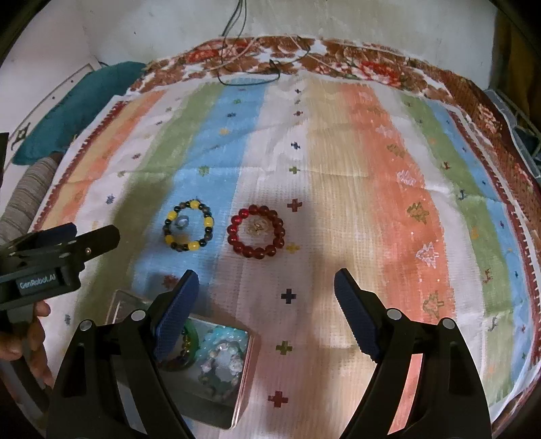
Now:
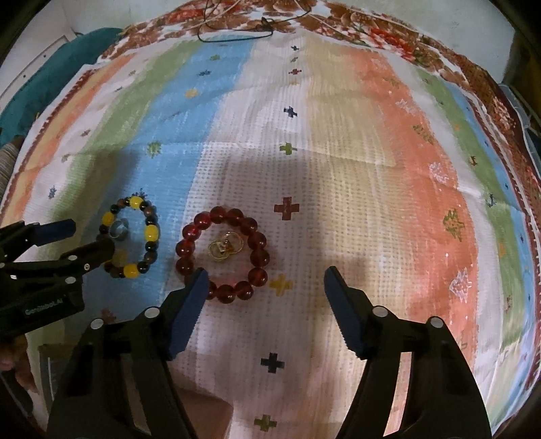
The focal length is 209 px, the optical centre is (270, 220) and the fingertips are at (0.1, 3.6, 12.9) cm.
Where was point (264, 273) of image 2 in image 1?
[282, 240]
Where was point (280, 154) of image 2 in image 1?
[289, 173]
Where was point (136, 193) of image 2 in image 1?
[193, 199]
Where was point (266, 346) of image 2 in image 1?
[284, 285]
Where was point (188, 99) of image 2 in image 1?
[223, 136]
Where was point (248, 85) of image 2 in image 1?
[265, 126]
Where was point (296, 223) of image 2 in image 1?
[300, 213]
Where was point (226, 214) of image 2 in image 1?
[258, 209]
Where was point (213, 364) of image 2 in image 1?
[249, 301]
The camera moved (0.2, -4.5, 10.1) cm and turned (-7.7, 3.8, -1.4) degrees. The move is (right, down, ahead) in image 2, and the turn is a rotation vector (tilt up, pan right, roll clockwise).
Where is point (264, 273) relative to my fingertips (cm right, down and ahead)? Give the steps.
In image 1: (282, 240)
Lens distortion: small
Corrected for the turn = (282, 240) rotated by (7.7, -3.8, 1.4) degrees = (268, 212)
Parallax in y = 212 - 273 = -61 px
Pixels from centre = 212 - 220 = -8 px
Depth = (focal length * move down - pixels from centre * move ahead) / parallax = (209 * (-4.5) - (-8) * 10.1) / (-61) = (-940.5 - (-80.8)) / (-61) = -859.7 / (-61) = 14.1 cm
Right of the camera = (x - centre x) * depth / focal length = (264 - 270) * 14.1 / 209 = -0.4 cm
Down from the camera = (y - centre y) * depth / focal length = (273 - 220) * 14.1 / 209 = 3.6 cm
Offset = (right, down, depth) - fingertips = (-0.4, 3.6, 14.1) - (0.1, 3.6, 12.9) = (-0.5, 0.0, 1.2) cm
Would the fingertips close on that exact spot? maybe
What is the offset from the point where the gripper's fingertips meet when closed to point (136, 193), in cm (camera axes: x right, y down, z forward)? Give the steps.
In image 1: (193, 199)
Lens distortion: too large to triangulate
Estimated depth: about 17.1 cm
Right of the camera: about -12.9 cm
Down from the camera: about -2.6 cm
Offset = (right, down, depth) - fingertips = (-12.9, -2.6, 17.1) - (0.1, 3.6, 12.9) = (-13.0, -6.2, 4.2) cm
Would the fingertips close on that exact spot? no
